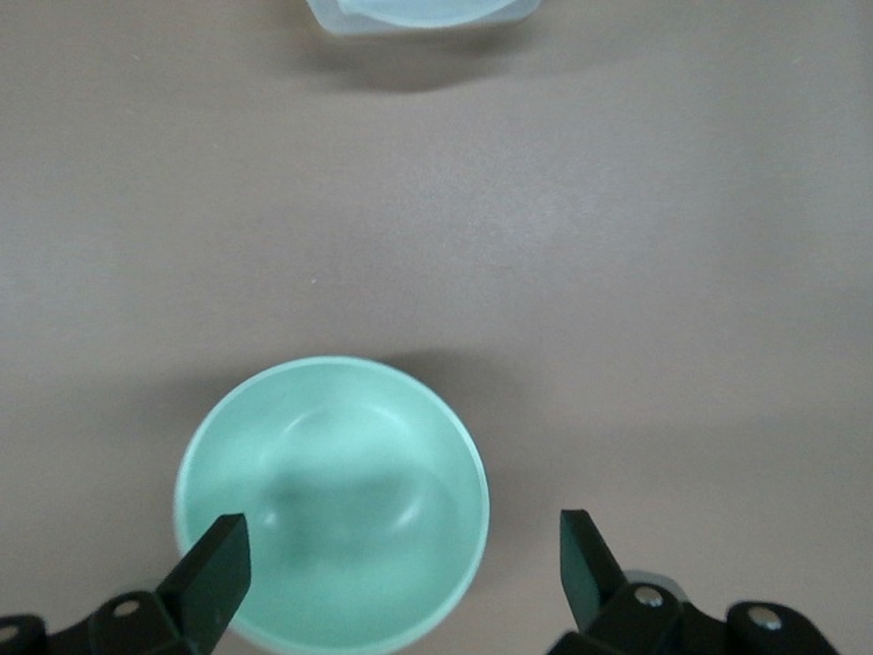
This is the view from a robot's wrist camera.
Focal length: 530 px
[request] Is the gripper's aim off the green bowl located at (x=330, y=498) by no more than 36 mm?
[reply] no
[request] Estimate the distance from the camera to the green bowl located at (x=330, y=498). Tell me briefly.
[reply] 270 mm from the camera.
